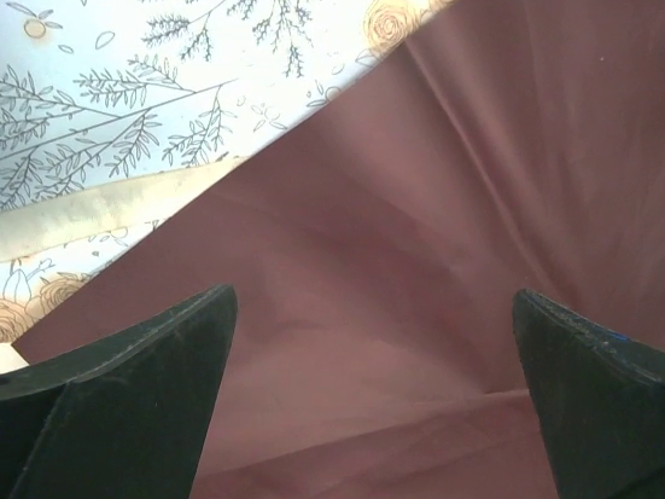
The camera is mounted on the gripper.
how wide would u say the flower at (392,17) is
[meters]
0.032 meters
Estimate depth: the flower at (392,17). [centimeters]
27.0 centimeters
